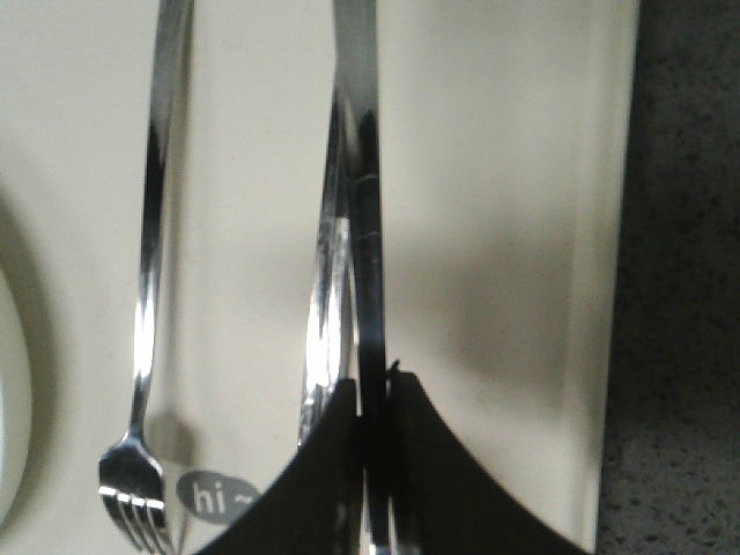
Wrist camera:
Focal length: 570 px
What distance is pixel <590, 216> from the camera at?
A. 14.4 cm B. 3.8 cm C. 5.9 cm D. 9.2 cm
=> A.
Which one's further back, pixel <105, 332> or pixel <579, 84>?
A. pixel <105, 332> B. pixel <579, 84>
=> A.
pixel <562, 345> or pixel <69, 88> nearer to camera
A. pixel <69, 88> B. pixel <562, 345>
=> B.
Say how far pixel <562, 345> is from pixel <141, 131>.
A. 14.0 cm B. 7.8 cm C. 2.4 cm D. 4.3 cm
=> A.
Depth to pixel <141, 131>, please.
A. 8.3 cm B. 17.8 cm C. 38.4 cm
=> B.
